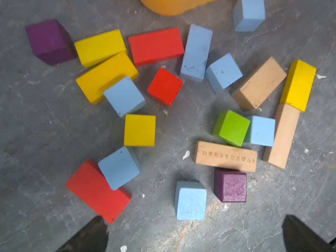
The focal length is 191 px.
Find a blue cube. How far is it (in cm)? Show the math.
Pixel: (191, 202)
Opposite edges: (174, 200), (206, 201)
Size in pixels = √((206 − 174)² + (201 − 200)²) = 32 px
True size ≈ 3.3 cm
Depth = focal length × true size ÷ size in pixels = 191 × 3.3 ÷ 32 = 19.7 cm
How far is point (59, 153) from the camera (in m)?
0.204
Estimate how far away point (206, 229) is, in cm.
22.5
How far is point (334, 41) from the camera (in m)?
0.288
